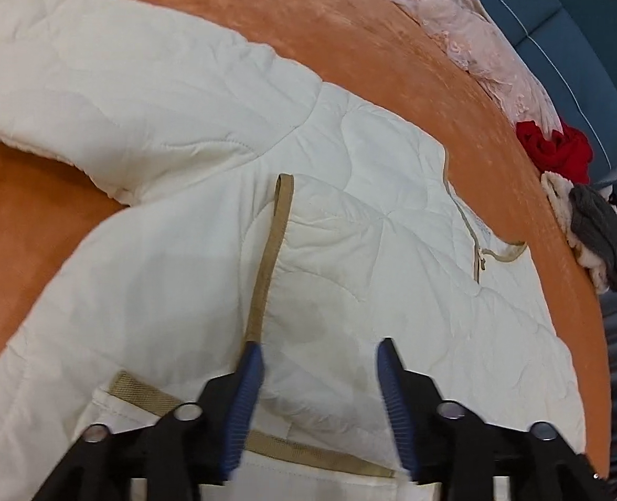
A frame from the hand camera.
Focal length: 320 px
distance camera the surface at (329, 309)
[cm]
16
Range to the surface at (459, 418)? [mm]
69
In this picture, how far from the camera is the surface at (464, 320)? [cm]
23
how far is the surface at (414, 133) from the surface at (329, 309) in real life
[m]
0.23
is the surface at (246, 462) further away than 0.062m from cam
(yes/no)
Yes.
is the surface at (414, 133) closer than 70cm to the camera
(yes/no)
Yes.
